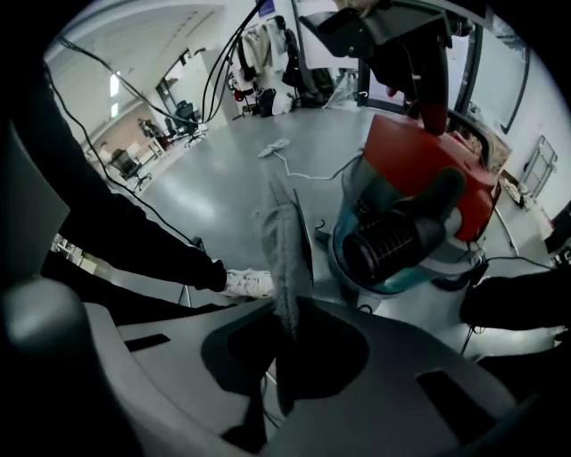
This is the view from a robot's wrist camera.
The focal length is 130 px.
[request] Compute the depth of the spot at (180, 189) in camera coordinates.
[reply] 1016 millimetres from the camera.
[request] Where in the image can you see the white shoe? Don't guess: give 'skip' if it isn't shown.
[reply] (246, 283)
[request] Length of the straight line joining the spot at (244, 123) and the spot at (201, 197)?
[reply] About 1770 millimetres.
